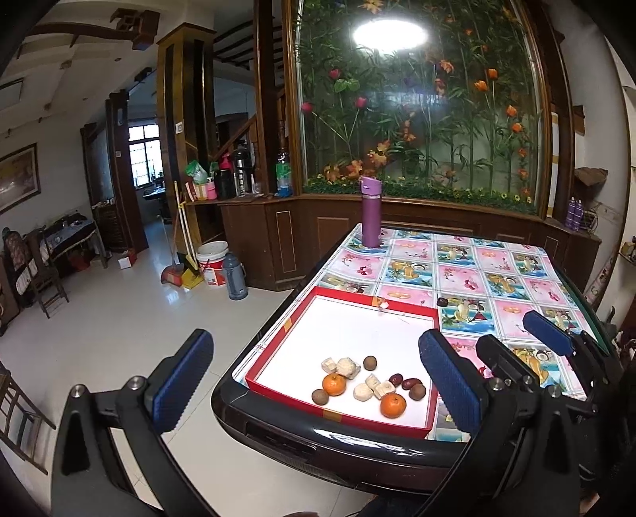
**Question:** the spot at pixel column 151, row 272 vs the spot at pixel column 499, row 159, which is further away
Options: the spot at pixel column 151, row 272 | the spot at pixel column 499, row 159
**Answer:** the spot at pixel column 151, row 272

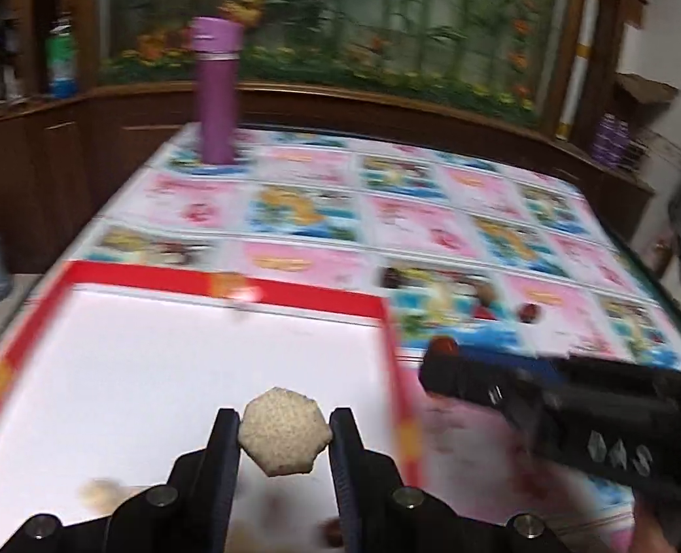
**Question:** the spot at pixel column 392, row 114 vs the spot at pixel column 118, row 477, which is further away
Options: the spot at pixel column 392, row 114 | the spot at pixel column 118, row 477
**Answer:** the spot at pixel column 392, row 114

